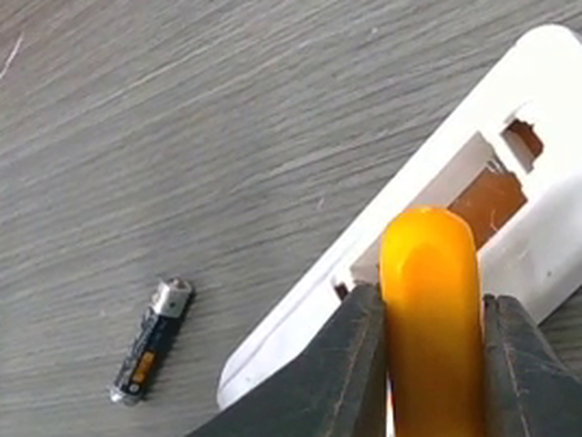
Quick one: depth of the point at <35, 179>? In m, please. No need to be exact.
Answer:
0.36 m
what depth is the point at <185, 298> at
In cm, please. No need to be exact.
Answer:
27 cm
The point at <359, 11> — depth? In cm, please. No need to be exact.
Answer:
24 cm
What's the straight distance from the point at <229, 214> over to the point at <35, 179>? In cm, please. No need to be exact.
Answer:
12 cm
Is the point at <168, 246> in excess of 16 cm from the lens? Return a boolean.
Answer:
true
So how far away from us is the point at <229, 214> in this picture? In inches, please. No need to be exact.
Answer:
10 in
